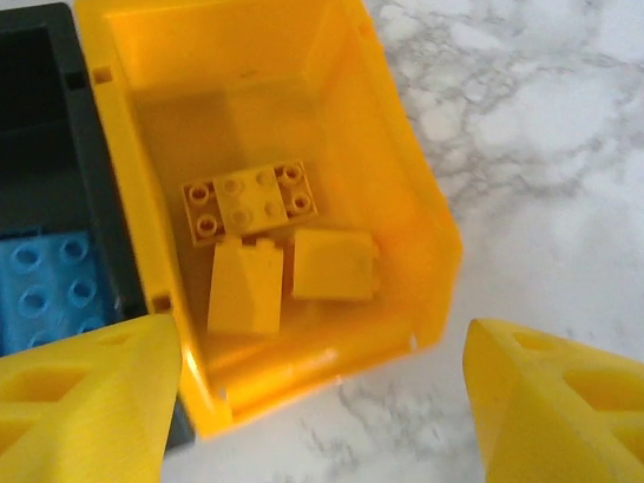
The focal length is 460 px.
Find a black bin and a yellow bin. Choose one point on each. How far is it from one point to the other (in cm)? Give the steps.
Black bin: pixel (13, 82), depth ≈ 19.6 cm
Yellow bin: pixel (414, 211), depth ≈ 20.0 cm
Difference across the image ≈ 18.1 cm
Depth difference = 20.0 - 19.6 = 0.4 cm
Distance = √(difference across the image² + depth difference²) = √(18.1² + 0.4²) = 18.1 cm
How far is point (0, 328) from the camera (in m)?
0.168
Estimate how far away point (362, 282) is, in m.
0.221
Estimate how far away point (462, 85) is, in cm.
30.5
